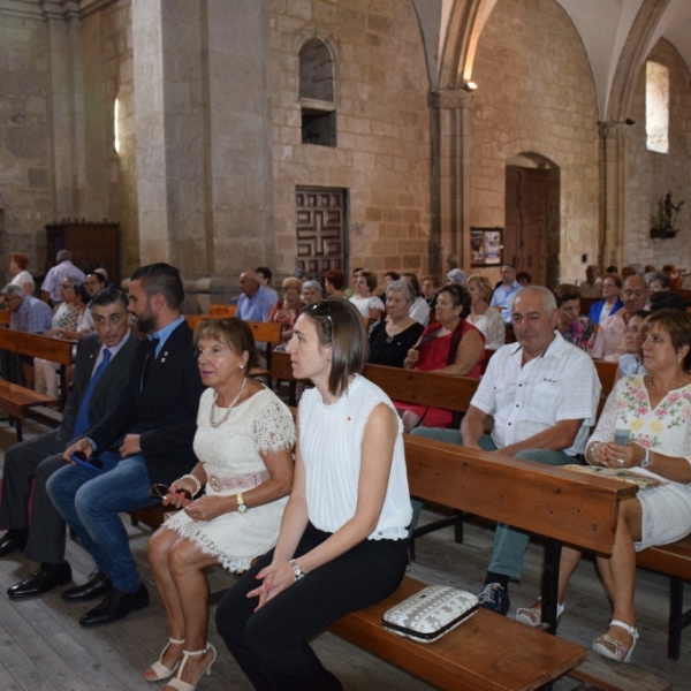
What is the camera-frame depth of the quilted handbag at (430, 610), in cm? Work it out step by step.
Edge pixels: (397, 634), (467, 591)
Physical size across the line of sight: about 23.9 cm
Apparent size = sqrt((467 - 397)^2 + (634 - 591)^2) = 82 px
Focal length: about 800 px
Depth = focal length * physical size / apparent size = 800 * 23.9 / 82 = 233.2 cm
